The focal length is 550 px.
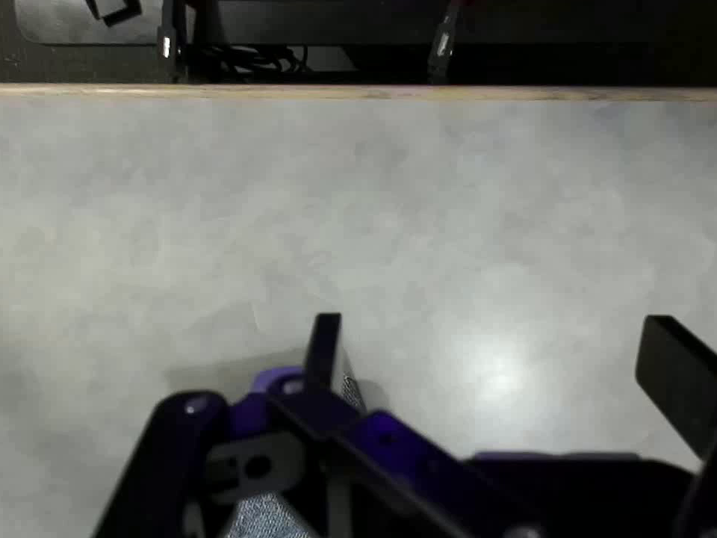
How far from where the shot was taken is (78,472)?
1.992 feet

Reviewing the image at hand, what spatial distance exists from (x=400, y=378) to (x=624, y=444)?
233mm

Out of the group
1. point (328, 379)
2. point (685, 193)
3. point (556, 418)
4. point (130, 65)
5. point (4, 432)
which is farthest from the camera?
point (130, 65)

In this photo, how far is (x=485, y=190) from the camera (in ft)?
1.642

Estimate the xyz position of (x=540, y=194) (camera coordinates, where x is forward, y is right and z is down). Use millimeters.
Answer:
(496, 168, -69)

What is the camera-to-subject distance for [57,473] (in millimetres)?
610

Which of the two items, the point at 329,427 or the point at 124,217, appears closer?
the point at 329,427

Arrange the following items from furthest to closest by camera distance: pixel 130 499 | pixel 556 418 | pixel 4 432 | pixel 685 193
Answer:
pixel 4 432
pixel 556 418
pixel 685 193
pixel 130 499

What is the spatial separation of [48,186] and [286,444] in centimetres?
53.1

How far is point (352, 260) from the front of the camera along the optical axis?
52.7cm

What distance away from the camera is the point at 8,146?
54.5 cm

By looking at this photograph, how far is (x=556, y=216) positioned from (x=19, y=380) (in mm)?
567

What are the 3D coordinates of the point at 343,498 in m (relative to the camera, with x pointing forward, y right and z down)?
(0.097, -0.003, 0.041)

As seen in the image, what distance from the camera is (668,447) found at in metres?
0.526

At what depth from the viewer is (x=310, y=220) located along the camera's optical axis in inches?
20.63

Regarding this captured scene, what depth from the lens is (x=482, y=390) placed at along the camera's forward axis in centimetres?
53.5

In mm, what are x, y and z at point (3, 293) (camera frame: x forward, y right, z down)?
(574, -354, 24)

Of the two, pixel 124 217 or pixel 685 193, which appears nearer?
pixel 685 193

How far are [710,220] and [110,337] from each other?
1.932 ft

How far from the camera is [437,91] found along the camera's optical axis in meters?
0.487

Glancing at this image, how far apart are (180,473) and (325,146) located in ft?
1.454

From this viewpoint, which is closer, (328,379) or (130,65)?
(328,379)

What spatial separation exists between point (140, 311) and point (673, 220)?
0.517 meters
